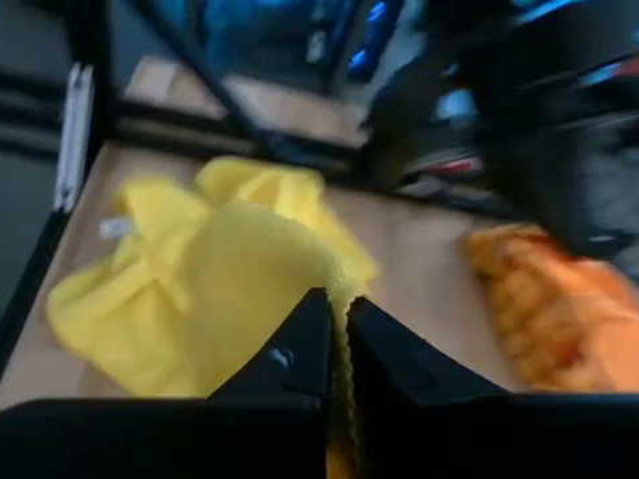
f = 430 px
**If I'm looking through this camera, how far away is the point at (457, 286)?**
0.57 m

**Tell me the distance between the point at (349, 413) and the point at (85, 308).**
0.38 m

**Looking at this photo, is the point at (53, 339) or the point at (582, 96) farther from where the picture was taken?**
the point at (53, 339)

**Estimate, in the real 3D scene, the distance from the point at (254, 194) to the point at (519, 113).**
0.29 m

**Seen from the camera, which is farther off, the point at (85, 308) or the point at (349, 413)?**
the point at (85, 308)

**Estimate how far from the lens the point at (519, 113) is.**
0.26 m

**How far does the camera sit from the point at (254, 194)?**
0.48 m

